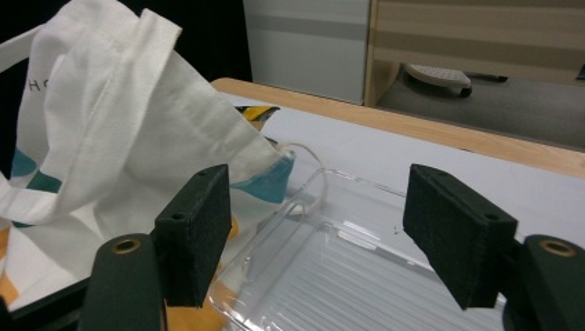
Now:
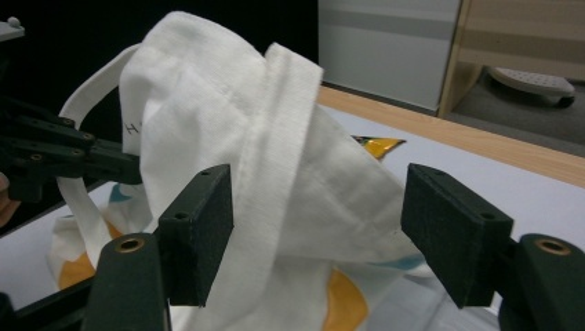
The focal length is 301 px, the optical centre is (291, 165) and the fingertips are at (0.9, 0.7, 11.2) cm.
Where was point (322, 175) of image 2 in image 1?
[181, 103]
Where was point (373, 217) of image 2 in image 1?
[223, 139]
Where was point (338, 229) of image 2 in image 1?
[195, 147]
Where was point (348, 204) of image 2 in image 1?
[202, 127]
